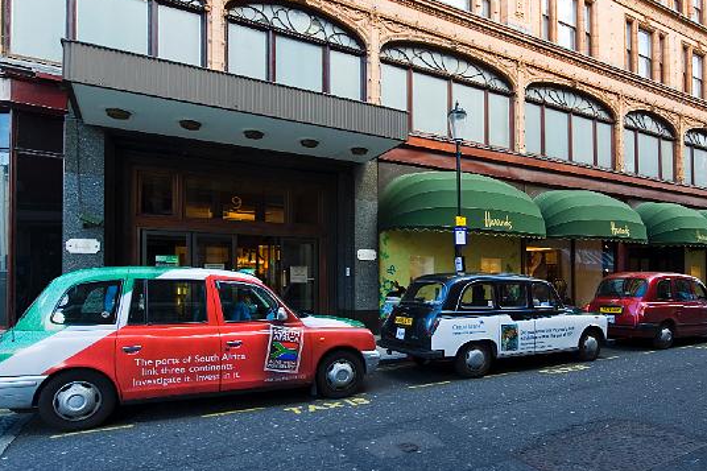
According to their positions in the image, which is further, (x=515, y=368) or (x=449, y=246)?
(x=449, y=246)

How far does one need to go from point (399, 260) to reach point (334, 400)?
28.6ft

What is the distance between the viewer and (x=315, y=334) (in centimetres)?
825

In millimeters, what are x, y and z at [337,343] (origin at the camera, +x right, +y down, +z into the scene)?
(-231, 1521, 8444)

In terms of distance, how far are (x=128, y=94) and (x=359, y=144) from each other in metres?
5.73

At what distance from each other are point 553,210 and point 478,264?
10.1 feet

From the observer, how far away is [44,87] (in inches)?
469

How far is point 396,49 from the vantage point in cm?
1726

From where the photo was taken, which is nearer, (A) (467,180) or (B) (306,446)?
(B) (306,446)

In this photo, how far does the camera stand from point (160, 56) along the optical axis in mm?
13489

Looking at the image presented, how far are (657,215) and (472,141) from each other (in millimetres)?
8857

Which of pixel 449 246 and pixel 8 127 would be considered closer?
pixel 8 127

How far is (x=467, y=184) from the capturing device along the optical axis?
15904 mm

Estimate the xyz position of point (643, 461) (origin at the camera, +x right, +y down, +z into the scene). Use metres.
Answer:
(2.72, 2.11, 5.65)

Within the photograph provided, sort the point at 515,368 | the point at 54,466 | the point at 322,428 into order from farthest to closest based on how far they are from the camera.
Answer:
the point at 515,368 → the point at 322,428 → the point at 54,466

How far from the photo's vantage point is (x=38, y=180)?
1205cm

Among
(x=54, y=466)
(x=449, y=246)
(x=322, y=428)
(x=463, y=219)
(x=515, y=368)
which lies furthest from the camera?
(x=449, y=246)

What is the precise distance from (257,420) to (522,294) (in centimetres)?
567

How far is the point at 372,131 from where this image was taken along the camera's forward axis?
517 inches

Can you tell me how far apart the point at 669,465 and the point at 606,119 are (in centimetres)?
1973

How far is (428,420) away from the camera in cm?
715

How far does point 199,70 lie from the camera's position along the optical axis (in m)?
10.6

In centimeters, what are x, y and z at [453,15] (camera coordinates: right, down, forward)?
(311, -687, 1805)
